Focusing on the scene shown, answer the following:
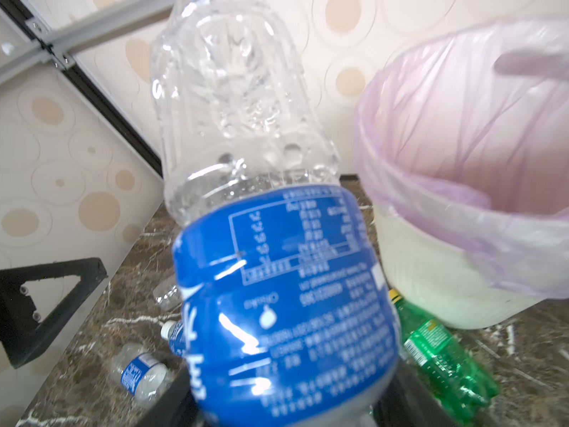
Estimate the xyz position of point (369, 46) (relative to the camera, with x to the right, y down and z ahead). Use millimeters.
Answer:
(150, -274, 409)

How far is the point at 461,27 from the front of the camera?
0.351m

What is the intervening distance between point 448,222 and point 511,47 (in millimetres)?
259

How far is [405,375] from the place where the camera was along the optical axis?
0.220ft

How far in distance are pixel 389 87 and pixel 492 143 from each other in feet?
0.630

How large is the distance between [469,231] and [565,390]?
0.328 m

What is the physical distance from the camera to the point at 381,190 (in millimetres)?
212

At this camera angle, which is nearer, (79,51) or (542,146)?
(542,146)

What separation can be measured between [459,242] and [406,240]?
0.073 m

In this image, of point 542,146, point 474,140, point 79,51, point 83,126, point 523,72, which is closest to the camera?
point 523,72

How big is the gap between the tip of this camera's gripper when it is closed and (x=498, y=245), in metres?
0.149

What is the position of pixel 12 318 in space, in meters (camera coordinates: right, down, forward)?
(-0.186, 0.068, 0.175)

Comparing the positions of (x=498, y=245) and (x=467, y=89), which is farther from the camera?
(x=467, y=89)

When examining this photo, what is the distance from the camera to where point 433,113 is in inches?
13.32

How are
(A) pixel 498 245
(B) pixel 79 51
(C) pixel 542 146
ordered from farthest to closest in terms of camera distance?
(B) pixel 79 51
(C) pixel 542 146
(A) pixel 498 245

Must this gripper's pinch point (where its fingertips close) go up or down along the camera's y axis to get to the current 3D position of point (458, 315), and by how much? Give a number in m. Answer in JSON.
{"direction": "down", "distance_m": 0.079}

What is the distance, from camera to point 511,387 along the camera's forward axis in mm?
303

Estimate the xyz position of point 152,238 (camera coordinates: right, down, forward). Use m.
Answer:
(-0.381, 0.067, 0.719)

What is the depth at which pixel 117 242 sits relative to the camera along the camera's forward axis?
748 millimetres

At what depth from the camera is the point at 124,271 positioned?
2.218 feet

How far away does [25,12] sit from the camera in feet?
1.758

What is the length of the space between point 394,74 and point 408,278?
24.5 cm

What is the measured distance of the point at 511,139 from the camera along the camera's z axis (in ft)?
1.046

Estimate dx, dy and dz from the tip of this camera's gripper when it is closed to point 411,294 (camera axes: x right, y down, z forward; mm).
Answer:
(183, 61, 246)

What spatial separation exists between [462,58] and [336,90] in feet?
0.773

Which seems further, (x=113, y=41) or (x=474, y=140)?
(x=113, y=41)

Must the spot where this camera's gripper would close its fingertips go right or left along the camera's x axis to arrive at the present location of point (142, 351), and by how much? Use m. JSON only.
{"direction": "left", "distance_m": 0.298}
